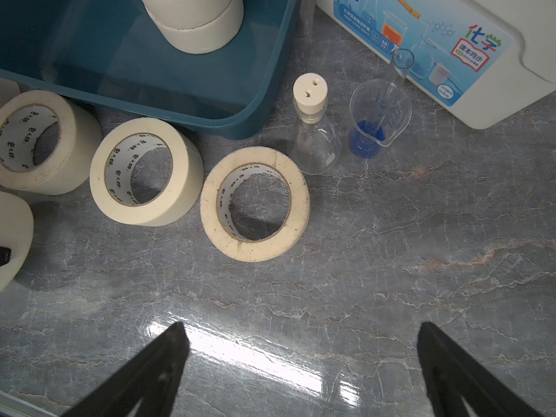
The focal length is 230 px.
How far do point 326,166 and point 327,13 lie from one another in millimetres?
199

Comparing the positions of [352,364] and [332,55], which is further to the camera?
[332,55]

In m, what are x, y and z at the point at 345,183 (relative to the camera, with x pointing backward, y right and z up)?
(-0.276, 0.083, 0.029)

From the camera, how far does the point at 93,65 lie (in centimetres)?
35.0

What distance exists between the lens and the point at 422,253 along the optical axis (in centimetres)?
25.1

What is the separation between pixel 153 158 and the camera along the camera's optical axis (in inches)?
12.67

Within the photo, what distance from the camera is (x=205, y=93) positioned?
12.52 inches

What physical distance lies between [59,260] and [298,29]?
1.355 ft

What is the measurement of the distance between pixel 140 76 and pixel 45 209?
203 millimetres

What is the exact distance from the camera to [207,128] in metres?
0.237

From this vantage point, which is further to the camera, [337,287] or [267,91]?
[337,287]

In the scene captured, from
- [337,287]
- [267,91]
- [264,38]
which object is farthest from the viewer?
[264,38]

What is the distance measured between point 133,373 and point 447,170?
1.039ft

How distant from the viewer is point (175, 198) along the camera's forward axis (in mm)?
270

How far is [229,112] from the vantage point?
309 mm

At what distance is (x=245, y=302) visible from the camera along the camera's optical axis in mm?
276

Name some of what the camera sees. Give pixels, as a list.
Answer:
- stoppered glass flask (313, 144)

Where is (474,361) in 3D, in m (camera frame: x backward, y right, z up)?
(-0.071, 0.064, -0.046)
